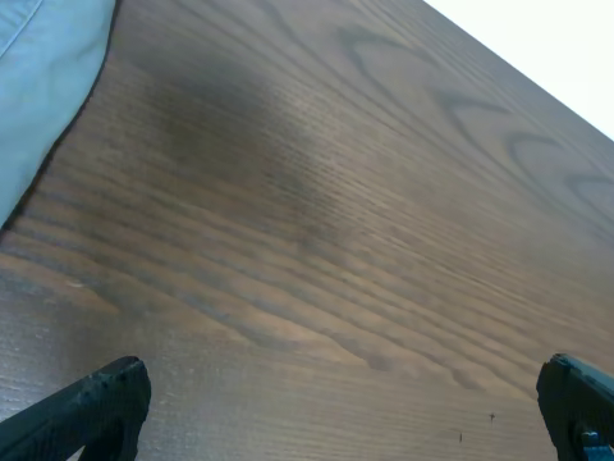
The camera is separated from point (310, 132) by 311 millimetres.
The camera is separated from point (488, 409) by 331 millimetres.
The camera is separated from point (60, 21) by 229 millimetres.
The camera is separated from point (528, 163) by 430 millimetres.
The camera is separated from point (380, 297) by 307 millimetres.
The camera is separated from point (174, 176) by 260 millimetres.
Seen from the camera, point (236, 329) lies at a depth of 256 millimetres.
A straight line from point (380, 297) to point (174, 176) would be 165 millimetres long.
